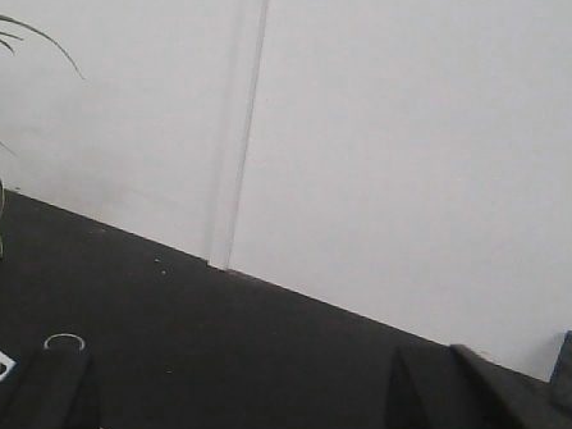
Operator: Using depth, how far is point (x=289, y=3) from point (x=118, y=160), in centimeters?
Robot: around 34.9 cm
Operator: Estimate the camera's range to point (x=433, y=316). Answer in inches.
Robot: around 30.7 in
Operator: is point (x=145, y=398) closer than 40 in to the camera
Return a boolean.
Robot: true
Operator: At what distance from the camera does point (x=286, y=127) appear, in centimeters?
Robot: around 81.4 cm
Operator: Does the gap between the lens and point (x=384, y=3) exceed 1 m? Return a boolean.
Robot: false
